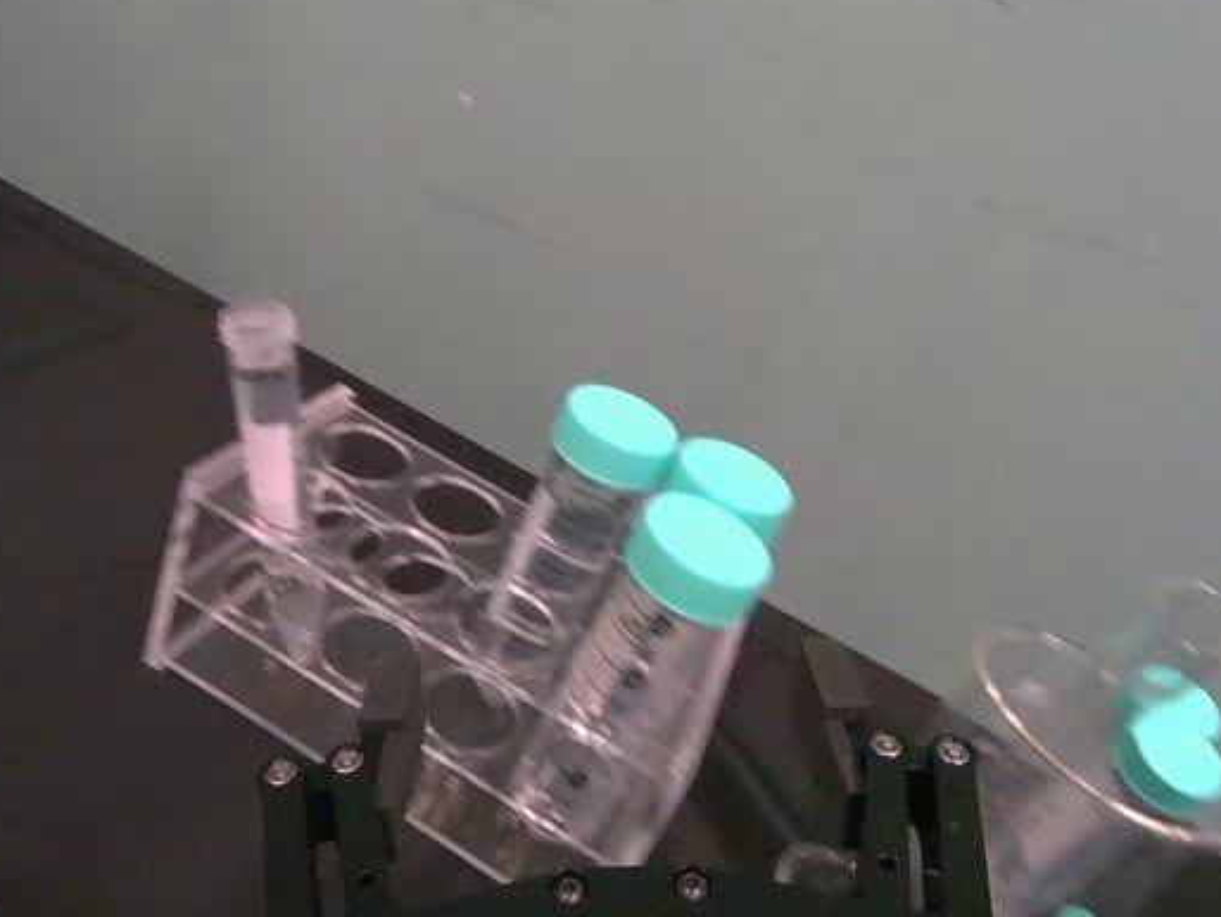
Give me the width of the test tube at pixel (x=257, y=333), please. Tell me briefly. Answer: About 15mm, judging by the image.
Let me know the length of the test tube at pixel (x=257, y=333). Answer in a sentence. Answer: I'd say 64mm.
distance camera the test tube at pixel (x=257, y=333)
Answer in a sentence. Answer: It's about 242mm away.
